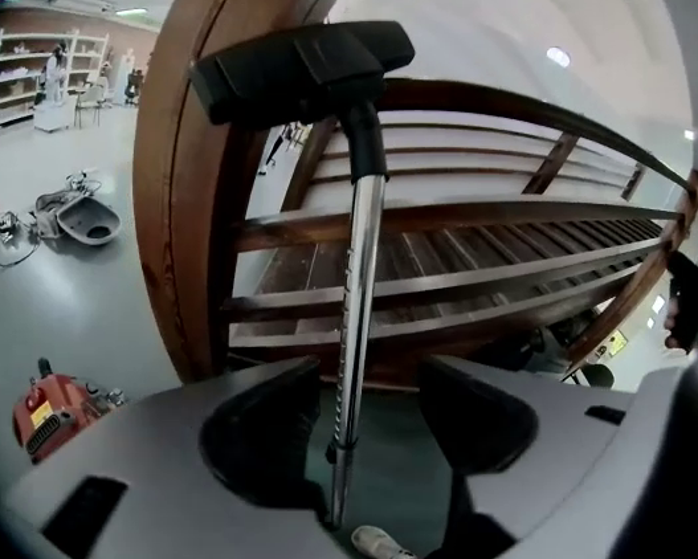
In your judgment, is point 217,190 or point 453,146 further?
point 453,146

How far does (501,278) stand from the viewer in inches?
15.86

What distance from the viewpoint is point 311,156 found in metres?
1.34

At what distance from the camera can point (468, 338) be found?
710 mm

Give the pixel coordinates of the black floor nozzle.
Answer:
(303, 62)

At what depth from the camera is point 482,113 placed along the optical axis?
0.647 feet

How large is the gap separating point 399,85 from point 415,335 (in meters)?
0.70

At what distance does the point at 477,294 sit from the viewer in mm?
430

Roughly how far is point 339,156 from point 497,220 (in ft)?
4.88

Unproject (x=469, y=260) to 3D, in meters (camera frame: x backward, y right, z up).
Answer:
(-0.935, 0.631, 0.093)

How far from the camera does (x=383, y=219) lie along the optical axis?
0.31 m

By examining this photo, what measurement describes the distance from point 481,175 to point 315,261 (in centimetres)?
163.5

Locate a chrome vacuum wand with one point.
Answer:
(356,264)

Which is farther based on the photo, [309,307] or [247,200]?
[309,307]

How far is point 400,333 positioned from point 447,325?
171 millimetres

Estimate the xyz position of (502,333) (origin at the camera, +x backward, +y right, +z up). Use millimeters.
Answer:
(-711, 651, -247)

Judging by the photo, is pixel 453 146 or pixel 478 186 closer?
pixel 453 146

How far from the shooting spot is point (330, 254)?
123.6 centimetres

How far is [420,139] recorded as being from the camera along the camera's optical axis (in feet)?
4.20
